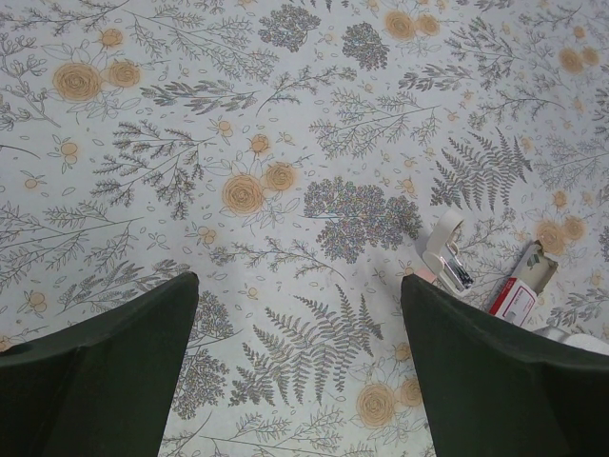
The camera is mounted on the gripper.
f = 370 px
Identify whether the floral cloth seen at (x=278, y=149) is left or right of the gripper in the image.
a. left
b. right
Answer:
a
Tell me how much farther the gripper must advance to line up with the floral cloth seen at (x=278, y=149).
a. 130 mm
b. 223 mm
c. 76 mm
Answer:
b
